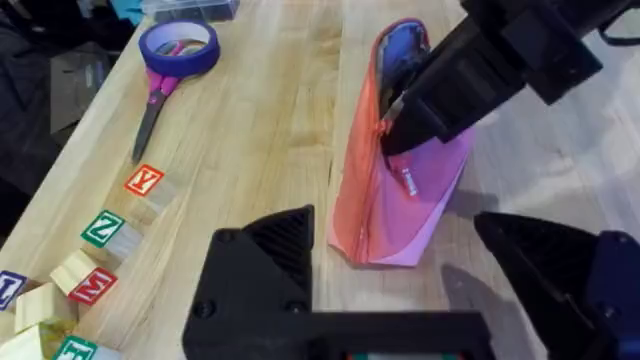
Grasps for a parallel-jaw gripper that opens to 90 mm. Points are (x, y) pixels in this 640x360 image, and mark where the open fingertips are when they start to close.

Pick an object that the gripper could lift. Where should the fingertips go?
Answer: [[129, 214], [176, 171]]

